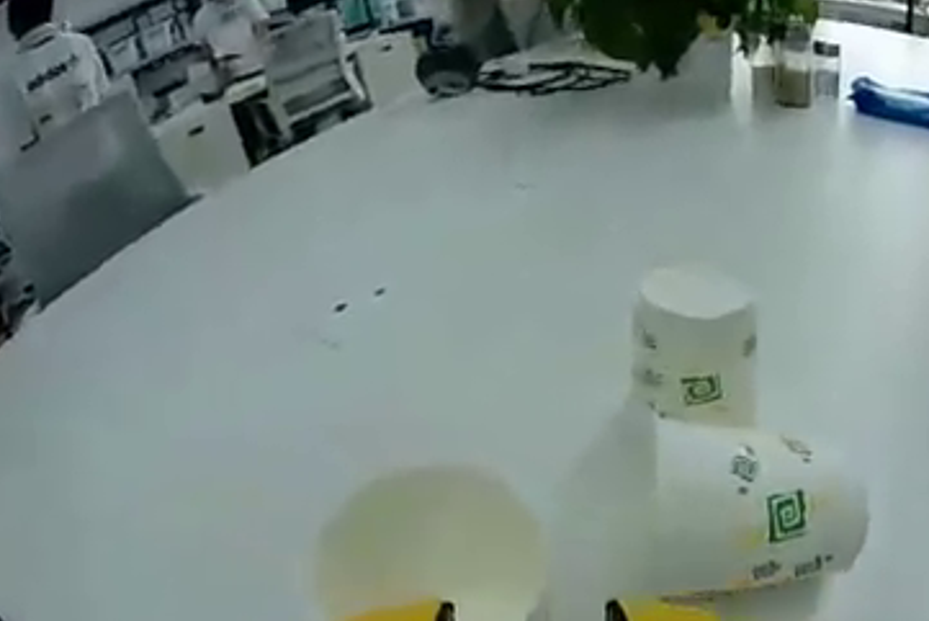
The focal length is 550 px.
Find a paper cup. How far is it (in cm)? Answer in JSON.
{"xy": [696, 315], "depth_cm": 20.8}
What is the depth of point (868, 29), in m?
1.290
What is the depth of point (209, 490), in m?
0.287
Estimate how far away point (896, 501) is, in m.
0.209
